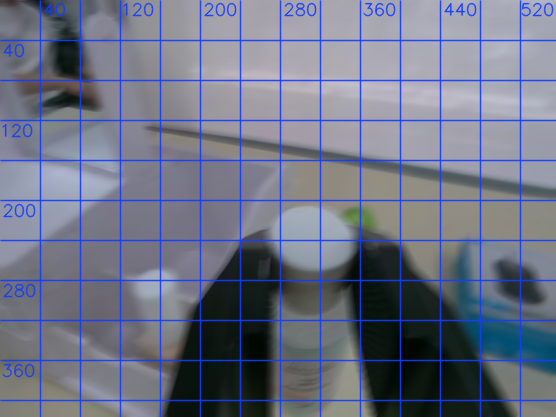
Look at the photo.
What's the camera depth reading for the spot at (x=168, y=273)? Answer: 20.5 cm
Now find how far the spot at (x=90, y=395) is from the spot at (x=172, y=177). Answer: 19.0 cm
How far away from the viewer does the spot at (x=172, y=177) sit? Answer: 32.8 cm
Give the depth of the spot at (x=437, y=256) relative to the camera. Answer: 41.5 cm
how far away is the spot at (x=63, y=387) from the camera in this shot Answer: 26.6 cm
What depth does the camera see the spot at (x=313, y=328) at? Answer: 9.6 cm
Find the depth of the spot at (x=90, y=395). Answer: 25.3 cm
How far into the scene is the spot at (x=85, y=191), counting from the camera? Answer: 28.4 cm
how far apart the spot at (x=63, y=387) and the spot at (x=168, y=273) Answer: 15.8 cm
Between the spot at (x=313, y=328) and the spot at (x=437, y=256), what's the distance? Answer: 36.9 cm
